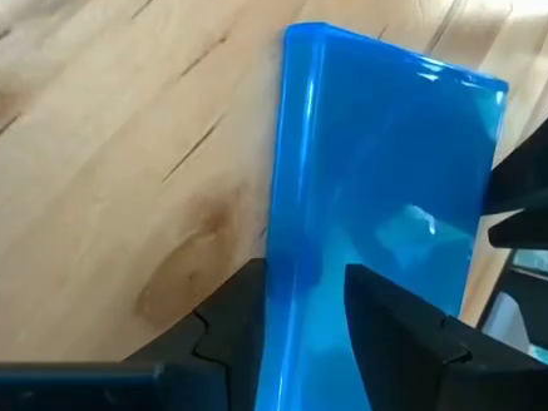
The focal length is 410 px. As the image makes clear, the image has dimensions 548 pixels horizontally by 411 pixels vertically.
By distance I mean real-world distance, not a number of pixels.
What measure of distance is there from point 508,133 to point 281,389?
0.185 meters

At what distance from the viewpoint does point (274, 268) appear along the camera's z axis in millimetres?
114

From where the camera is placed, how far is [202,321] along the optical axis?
0.233 ft

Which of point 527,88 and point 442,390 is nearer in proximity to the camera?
point 442,390

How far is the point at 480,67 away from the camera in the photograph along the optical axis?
0.183 meters

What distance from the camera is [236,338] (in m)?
0.065

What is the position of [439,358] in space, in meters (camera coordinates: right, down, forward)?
(0.025, 0.023, 0.060)

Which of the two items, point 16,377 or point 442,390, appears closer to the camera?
point 16,377

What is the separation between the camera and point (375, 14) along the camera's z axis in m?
0.131

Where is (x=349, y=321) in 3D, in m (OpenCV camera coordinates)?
(0.019, 0.029, 0.100)

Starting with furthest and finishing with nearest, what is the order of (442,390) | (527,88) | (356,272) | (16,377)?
(527,88)
(356,272)
(442,390)
(16,377)

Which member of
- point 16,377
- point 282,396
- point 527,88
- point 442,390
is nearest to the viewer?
point 16,377

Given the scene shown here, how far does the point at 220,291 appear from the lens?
0.084 metres

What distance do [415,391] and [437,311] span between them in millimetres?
16

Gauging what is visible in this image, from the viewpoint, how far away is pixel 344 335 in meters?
0.133

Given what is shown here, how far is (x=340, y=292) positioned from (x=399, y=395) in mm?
55

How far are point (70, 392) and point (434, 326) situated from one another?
5.8cm

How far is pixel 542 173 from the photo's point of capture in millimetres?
184

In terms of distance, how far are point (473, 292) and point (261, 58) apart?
21.5 centimetres

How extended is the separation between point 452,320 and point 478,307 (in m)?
0.223

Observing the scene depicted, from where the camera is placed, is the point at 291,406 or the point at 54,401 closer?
the point at 54,401

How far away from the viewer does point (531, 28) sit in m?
0.210

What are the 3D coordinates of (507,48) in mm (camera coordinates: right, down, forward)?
(113, -76, 196)
